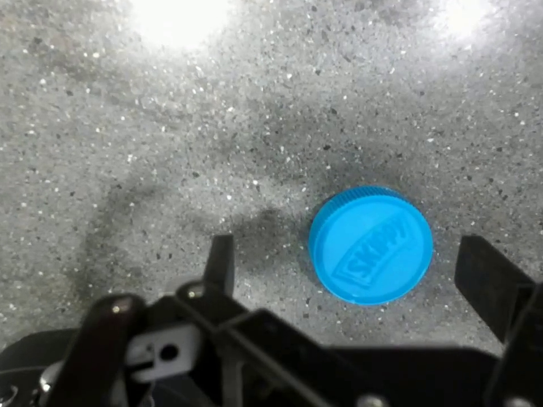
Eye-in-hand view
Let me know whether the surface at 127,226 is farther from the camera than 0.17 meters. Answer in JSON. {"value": true}
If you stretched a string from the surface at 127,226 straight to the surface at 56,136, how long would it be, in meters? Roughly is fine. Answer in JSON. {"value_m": 0.07}
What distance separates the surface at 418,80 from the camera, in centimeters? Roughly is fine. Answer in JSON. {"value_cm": 24}
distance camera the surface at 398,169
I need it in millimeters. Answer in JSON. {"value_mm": 252}
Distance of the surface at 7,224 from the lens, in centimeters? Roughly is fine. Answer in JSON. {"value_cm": 25}
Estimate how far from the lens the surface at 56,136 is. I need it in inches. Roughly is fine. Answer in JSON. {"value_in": 9}
